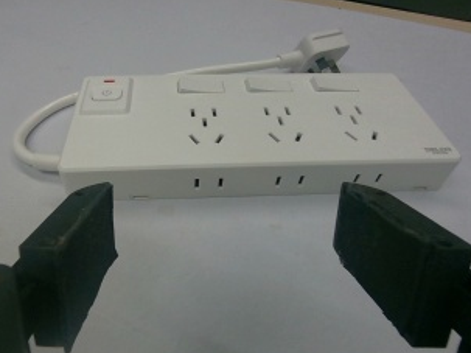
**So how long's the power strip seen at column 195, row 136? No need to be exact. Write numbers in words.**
Twenty-one centimetres

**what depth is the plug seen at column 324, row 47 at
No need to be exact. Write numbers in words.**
Twenty-four centimetres

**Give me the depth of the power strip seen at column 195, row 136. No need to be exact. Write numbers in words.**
Eighteen centimetres

